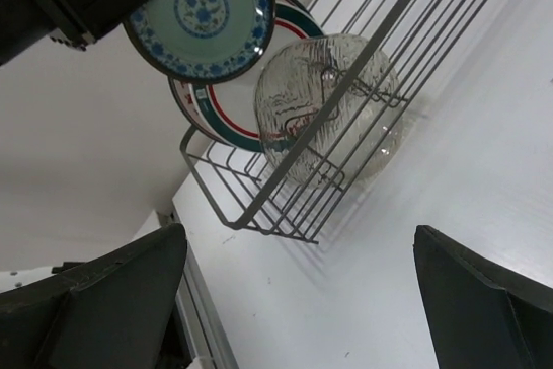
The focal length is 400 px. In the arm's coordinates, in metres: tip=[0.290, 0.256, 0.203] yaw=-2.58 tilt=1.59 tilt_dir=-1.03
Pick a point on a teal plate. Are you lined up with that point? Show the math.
Teal plate: at (205, 29)
Where the gripper would land if it went straight down: (498, 354)
Error right in the picture ≈ -0.131 m
Error up in the picture ≈ 0.300 m
Picture right, in the arm's axes = (cos(yaw), sin(yaw)) = (cos(-2.58), sin(-2.58)) = (-0.846, -0.533)
Picture up, in the arm's axes = (-sin(yaw), cos(yaw)) = (0.533, -0.846)
Move = error right × picture right + error up × picture up = -0.131 × (-0.846, -0.533) + 0.300 × (0.533, -0.846) = (0.271, -0.184) m
New position = tip + move = (0.290, 0.256) + (0.271, -0.184) = (0.561, 0.072) m
Length of the move = √(0.271² + (-0.184)²) = 0.328 m
Lined up (within 0.02 m)? 0.328 ≥ 0.02, so no
